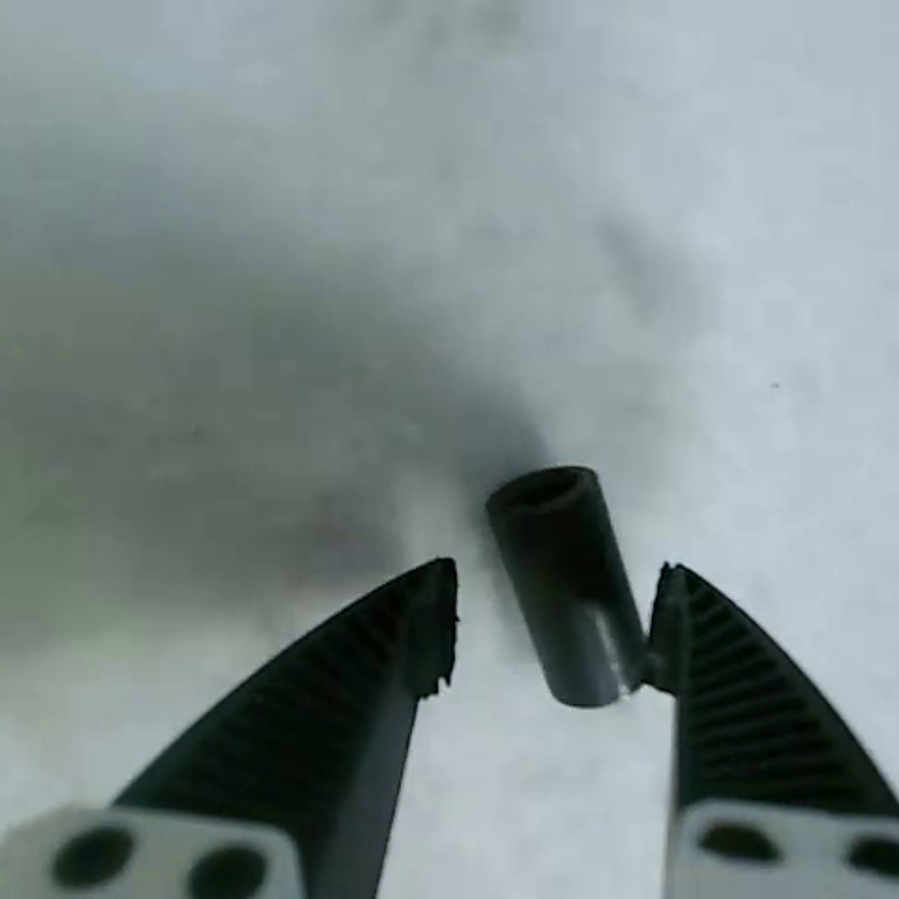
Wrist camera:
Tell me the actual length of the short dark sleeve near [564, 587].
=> 1.4 inches
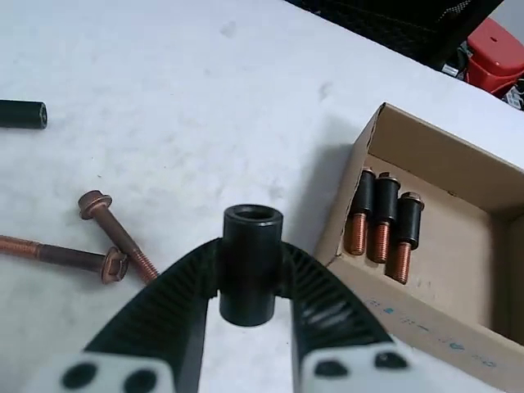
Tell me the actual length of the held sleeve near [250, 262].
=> 1.6 inches
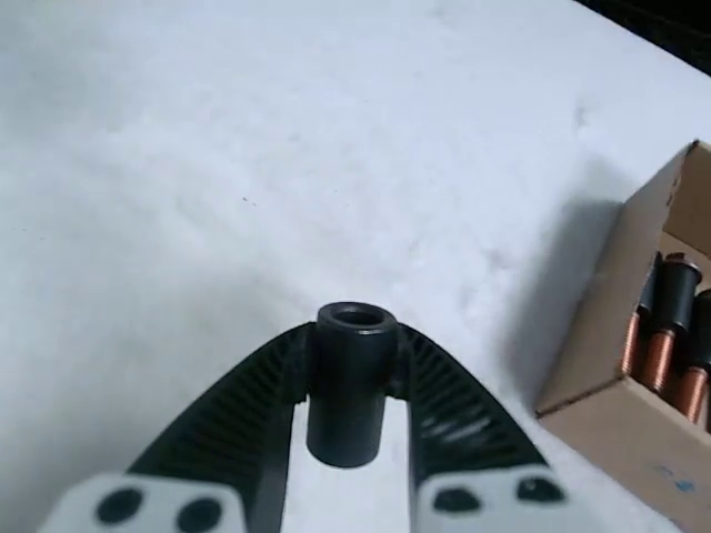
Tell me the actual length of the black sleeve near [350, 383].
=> 1.7 inches
